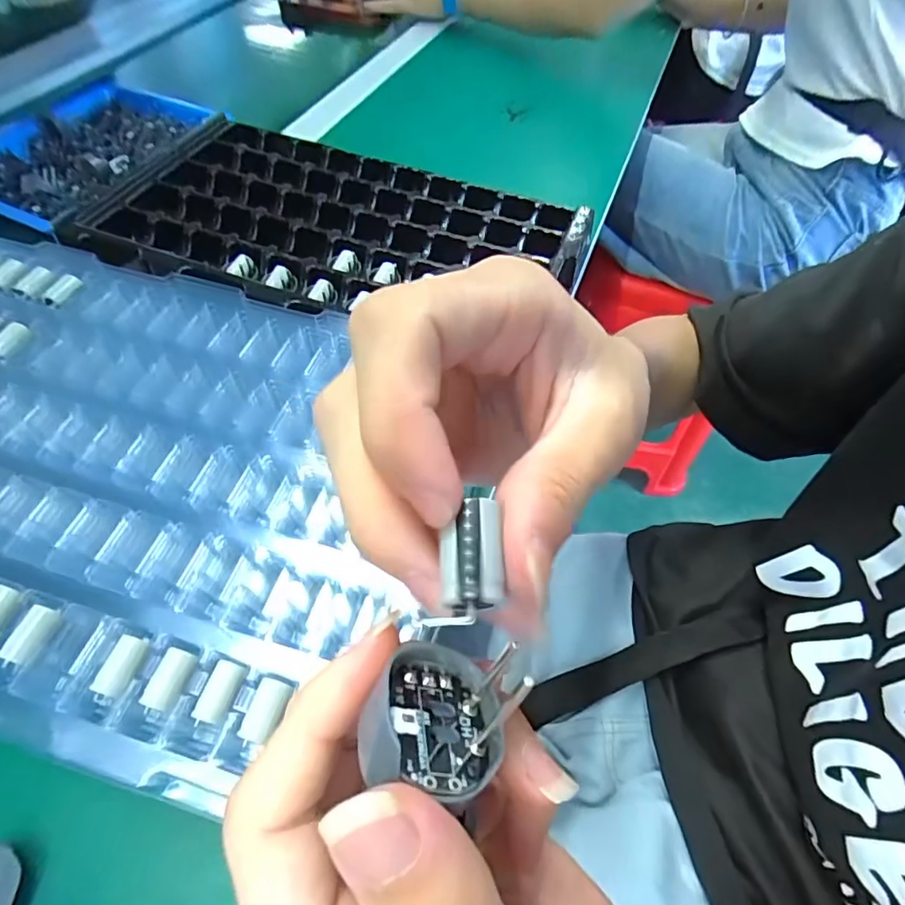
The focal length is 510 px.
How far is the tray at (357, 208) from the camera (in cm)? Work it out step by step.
Edge pixels: (127, 184), (573, 288)
Real size ≈ 36.2 cm
Size in the image = √((573 − 127)² + (288 − 184)²) = 458 px
Depth = focal length × real size ÷ size in the image = 510 × 36.2 ÷ 458 = 40.3 cm
